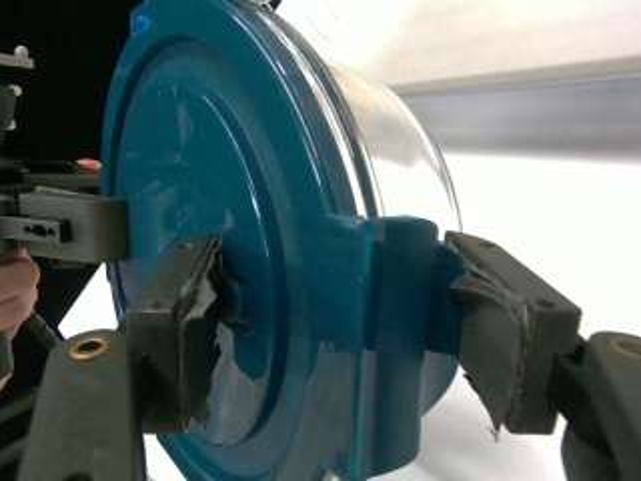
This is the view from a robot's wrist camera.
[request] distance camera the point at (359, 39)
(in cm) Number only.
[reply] 35
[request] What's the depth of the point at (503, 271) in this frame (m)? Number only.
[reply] 0.08
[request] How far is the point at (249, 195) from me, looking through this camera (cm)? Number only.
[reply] 9
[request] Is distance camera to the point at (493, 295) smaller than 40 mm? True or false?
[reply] False.
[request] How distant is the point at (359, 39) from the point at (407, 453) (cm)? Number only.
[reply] 34
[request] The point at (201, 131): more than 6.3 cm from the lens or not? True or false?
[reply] True.
